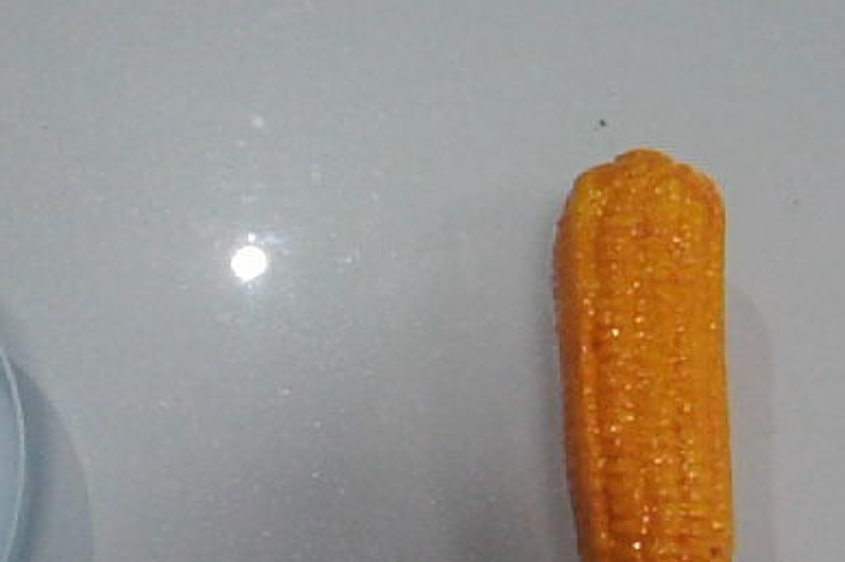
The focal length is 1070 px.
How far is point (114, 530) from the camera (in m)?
0.309
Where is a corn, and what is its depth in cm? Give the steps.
Position in the image: (641, 231)
Edges: (565, 398), (726, 393)
Span in the image = √((726 − 565)² + (398 − 393)²) = 161 px
Real span ≈ 4.0 cm
Depth = focal length × real span ÷ span in the image = 1070 × 4.0 ÷ 161 = 26.6 cm
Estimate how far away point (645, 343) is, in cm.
26.8
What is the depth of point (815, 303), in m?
0.309
